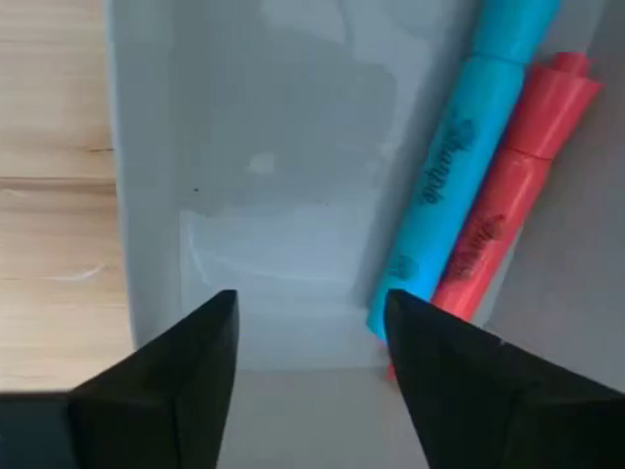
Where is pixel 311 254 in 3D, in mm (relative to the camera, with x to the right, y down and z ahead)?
(-1, 7, 146)

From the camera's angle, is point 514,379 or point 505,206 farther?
point 505,206

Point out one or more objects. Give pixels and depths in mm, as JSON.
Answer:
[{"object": "blue marker", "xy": [456, 170], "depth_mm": 129}, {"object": "red marker", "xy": [508, 196], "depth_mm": 134}, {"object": "grey tray", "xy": [248, 196], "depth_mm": 130}]

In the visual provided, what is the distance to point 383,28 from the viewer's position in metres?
0.118

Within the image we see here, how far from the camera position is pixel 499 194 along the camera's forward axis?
0.440ft

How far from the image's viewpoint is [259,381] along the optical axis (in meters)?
0.157

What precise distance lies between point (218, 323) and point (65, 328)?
92 mm

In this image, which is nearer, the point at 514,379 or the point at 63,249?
the point at 514,379

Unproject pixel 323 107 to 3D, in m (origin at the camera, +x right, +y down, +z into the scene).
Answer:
(0.003, -0.037, 0.123)

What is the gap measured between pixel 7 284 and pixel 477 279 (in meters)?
0.155

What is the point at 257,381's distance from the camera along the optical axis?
6.18 inches

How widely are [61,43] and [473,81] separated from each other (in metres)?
0.110

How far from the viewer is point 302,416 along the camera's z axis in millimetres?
150

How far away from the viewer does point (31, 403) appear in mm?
33

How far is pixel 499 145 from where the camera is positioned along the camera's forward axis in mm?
133

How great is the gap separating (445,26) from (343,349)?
0.117m

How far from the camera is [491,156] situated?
0.132 m
